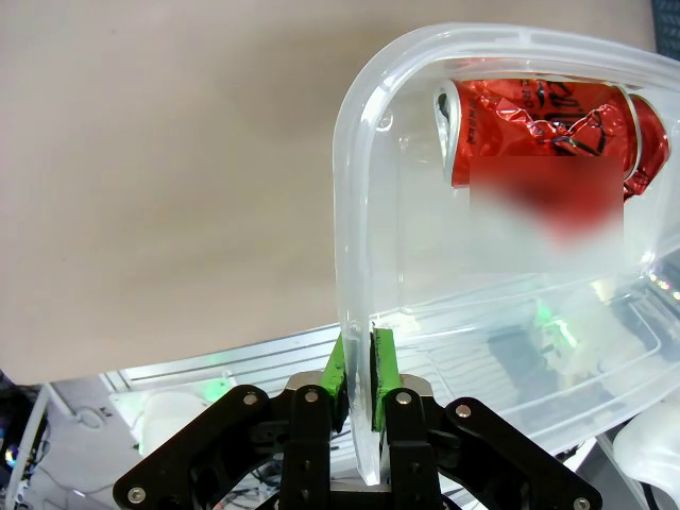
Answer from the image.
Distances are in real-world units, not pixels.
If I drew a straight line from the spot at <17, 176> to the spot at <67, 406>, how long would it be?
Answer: Approx. 1.857 metres.
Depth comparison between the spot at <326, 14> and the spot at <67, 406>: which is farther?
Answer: The spot at <67, 406>.
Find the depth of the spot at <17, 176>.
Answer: Approx. 0.265 metres.
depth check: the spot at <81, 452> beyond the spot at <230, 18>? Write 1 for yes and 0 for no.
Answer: 1
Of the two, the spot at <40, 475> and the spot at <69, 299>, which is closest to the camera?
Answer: The spot at <69, 299>.
